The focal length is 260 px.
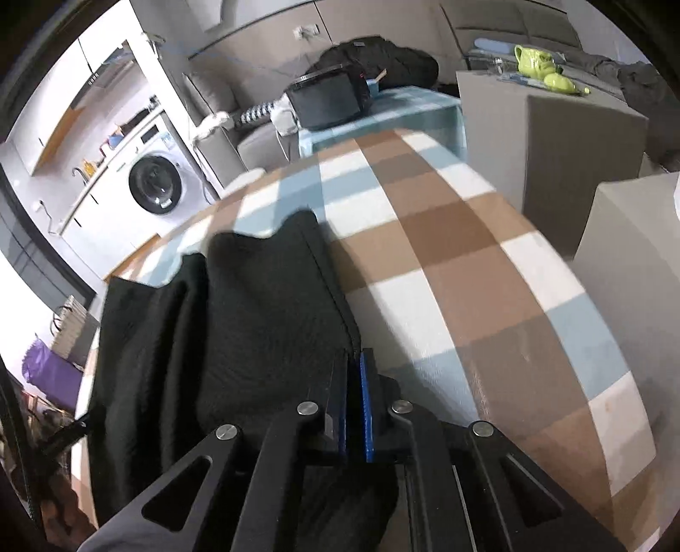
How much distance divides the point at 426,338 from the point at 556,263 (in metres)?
0.111

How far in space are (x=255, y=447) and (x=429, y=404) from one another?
93 millimetres

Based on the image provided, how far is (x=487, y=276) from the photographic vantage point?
157 millimetres

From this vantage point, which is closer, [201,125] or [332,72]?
[332,72]

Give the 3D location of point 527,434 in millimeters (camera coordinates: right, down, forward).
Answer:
(89, 71, 94)

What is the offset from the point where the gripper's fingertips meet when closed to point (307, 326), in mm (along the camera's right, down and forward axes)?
(-28, -16, 31)

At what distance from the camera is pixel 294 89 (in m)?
0.676

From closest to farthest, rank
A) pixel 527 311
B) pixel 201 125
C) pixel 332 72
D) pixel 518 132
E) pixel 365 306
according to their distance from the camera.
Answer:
pixel 527 311 → pixel 365 306 → pixel 518 132 → pixel 332 72 → pixel 201 125

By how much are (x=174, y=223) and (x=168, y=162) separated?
1.749 ft

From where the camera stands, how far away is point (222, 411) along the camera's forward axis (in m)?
0.140

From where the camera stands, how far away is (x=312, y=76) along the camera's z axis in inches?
25.37

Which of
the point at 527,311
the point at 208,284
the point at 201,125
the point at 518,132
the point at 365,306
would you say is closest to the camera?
the point at 527,311

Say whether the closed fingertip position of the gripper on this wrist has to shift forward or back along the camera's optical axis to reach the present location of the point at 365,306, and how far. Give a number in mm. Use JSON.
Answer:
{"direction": "forward", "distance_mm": 47}

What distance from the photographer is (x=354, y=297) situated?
0.605 feet

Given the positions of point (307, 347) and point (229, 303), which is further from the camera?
point (229, 303)

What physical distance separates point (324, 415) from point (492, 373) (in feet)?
0.315

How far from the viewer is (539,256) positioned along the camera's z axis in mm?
149

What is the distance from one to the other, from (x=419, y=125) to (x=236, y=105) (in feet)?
5.240

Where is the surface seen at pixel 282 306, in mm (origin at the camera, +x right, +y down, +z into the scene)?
(-47, 9, 176)

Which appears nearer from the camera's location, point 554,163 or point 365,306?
point 365,306

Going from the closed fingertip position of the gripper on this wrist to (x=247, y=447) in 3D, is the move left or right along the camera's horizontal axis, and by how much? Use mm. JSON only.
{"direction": "left", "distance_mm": 33}

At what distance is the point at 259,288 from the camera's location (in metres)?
0.193

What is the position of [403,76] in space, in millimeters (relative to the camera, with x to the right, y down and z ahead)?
(283, -1177, 1020)

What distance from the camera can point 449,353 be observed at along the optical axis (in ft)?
0.450

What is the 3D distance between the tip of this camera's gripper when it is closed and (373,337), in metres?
0.034

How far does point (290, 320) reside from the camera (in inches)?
6.57

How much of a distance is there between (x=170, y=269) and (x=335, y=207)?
0.281 meters
